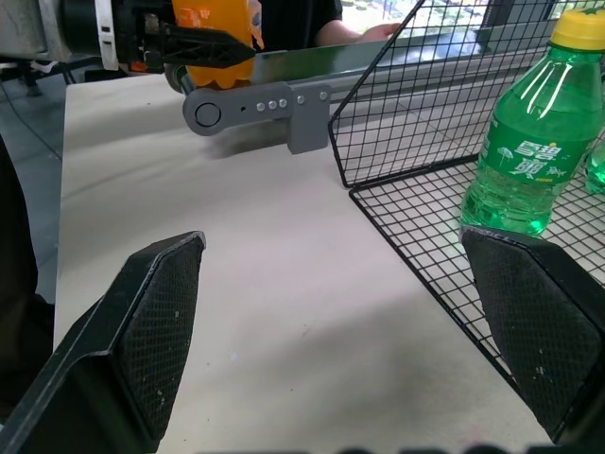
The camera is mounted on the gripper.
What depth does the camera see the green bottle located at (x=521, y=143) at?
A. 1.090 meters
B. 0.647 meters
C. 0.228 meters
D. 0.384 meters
C

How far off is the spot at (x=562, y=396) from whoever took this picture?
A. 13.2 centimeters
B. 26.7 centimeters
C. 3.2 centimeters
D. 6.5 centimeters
D

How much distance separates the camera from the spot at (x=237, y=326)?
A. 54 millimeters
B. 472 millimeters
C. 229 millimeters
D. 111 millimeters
C

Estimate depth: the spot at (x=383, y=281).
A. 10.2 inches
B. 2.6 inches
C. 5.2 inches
A

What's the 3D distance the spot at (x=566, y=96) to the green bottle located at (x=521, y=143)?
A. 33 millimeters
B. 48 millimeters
A

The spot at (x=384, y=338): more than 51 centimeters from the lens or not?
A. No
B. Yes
A

